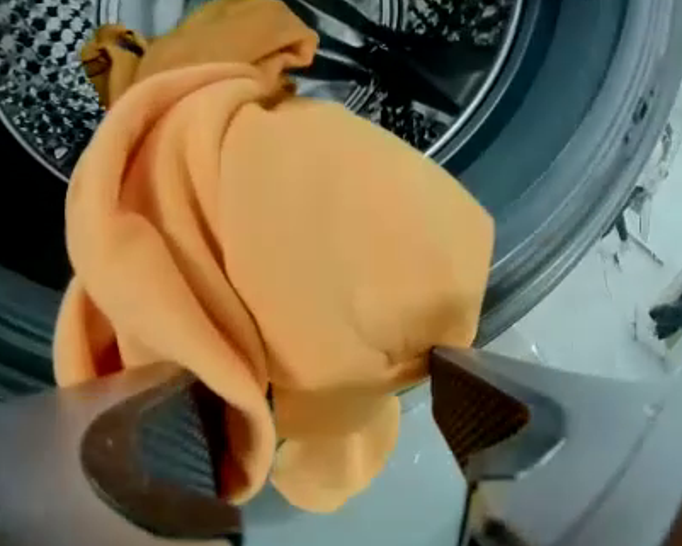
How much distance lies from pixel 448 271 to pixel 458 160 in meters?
0.10

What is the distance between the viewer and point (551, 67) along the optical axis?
92 millimetres

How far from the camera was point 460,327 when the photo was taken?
93mm

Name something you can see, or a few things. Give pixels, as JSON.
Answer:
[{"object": "orange garment", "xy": [276, 249]}]

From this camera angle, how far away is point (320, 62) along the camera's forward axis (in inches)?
13.99

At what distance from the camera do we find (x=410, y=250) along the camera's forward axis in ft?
0.28

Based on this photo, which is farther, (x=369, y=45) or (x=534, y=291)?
(x=369, y=45)

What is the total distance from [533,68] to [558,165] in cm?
7.0

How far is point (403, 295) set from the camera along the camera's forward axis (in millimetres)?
86

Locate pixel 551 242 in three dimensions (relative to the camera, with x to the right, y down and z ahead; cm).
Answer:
(13.3, -1.5, 13.5)

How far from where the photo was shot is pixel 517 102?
0.381 feet

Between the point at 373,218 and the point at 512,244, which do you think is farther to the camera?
the point at 512,244

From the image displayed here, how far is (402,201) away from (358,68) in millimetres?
450

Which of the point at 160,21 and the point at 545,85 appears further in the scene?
the point at 160,21

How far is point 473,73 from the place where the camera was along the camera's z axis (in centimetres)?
20.4

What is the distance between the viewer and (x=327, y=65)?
36.2 centimetres

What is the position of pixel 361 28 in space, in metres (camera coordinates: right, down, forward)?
(0.037, -0.418, 0.320)

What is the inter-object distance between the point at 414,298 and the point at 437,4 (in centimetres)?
40.2
